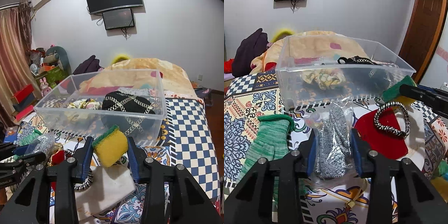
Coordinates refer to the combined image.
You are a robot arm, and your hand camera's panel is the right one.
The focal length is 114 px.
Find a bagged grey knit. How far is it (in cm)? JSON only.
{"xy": [333, 143], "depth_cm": 10.3}
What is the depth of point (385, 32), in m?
1.602
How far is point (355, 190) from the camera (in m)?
0.104
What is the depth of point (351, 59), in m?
0.239
